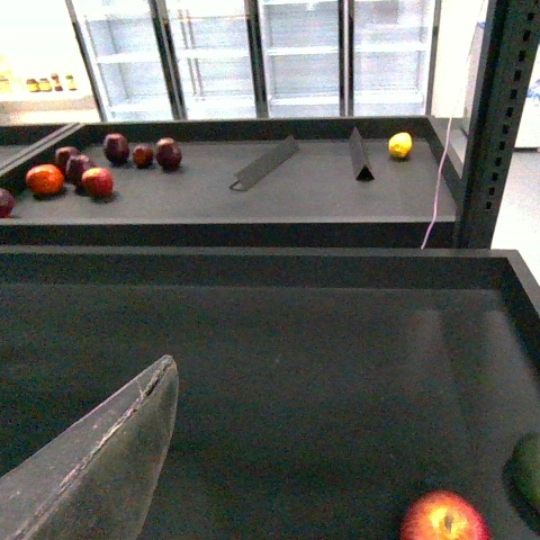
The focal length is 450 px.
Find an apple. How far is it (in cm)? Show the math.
Pixel: (444, 521)
Endpoints: (405, 515), (482, 515)
Span in pixels = 482 - 405 = 77 px
True span ≈ 7.2 cm
Depth = focal length × true span / span in pixels = 450 × 7.2 / 77 = 42.1 cm
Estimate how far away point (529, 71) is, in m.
0.608
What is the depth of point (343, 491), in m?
0.482
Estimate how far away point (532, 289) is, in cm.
68.6
